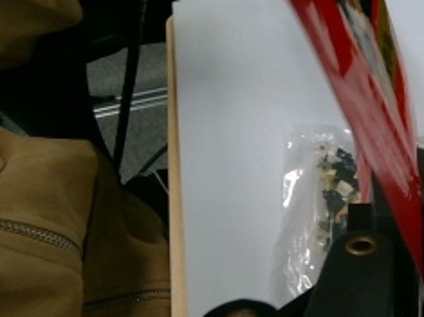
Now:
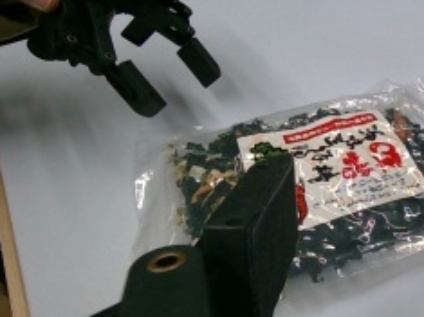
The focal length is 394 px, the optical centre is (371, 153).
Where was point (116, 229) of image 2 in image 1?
[261, 220]
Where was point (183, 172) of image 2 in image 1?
[330, 182]
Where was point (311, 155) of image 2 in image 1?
out of view
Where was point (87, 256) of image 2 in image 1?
[235, 240]
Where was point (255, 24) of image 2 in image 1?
[419, 18]
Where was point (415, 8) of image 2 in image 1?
out of view
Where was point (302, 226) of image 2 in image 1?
out of view
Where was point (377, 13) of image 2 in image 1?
out of view
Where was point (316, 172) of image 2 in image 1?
out of view
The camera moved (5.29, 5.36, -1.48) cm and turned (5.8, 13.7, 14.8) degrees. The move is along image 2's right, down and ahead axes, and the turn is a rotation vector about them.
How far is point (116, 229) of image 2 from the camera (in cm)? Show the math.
Same point in image 1: (261, 220)
Lens distortion: small
With the camera's turn undone = (261, 220) rotated by (-5.8, -13.7, -14.8) degrees = (176, 313)
Disparity in y = 313 − 229 = 84 px
Pixels from centre = 313 − 153 = 160 px
Depth = (focal length × move down − pixels from centre × move ahead) / disparity = (394 × 5.36 − 160 × (-1.48)) / 84 = (2111.84 − (-236.8)) / 84 = 2348.64 / 84 = 28.0 cm
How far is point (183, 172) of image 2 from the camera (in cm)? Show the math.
Same point in image 1: (330, 182)
Lens distortion: small
With the camera's turn undone = (330, 182) rotated by (-5.8, -13.7, -14.8) degrees = (245, 248)
Disparity in y = 248 − 172 = 76 px
Pixels from centre = 248 − 153 = 95 px
Depth = (focal length × move down − pixels from centre × move ahead) / disparity = (394 × 5.36 − 95 × (-1.48)) / 76 = (2111.84 − (-140.6)) / 76 = 2252.44 / 76 = 29.6 cm
